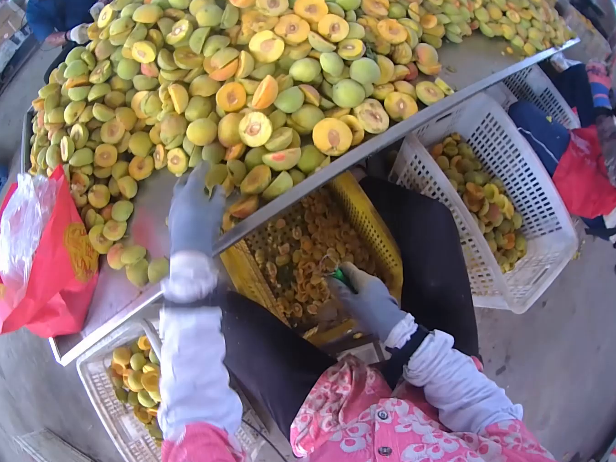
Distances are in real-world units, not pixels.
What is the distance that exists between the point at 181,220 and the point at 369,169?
2.287 ft

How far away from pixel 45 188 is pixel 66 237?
10.8 cm

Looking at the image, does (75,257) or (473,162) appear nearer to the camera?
(75,257)

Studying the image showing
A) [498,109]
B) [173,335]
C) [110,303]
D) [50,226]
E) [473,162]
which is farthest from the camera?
[473,162]

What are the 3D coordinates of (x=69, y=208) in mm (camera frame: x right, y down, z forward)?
(-483, -62, 422)

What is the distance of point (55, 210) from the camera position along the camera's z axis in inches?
13.51

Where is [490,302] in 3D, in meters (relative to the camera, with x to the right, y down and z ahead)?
(0.493, 0.171, 0.613)

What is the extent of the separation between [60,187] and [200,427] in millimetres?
479

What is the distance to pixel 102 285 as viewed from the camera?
494 mm

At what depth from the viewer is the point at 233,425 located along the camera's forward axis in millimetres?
274

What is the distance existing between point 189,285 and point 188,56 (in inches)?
17.15

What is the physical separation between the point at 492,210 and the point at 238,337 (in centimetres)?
81.7

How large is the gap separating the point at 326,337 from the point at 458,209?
0.425 metres

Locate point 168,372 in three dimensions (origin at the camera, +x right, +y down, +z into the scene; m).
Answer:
(-0.160, 0.163, 0.266)

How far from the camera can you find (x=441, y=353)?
0.327 meters

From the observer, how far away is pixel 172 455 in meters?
0.190

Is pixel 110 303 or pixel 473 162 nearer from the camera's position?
pixel 110 303

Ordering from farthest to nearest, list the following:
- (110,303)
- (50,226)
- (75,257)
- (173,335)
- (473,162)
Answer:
(473,162)
(110,303)
(75,257)
(50,226)
(173,335)

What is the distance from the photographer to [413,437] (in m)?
0.238

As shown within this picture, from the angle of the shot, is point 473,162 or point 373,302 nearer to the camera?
point 373,302

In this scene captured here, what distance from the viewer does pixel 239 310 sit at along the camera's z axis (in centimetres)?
49.4

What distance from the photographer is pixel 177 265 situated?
31.5 cm

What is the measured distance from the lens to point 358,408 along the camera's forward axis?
0.382 meters
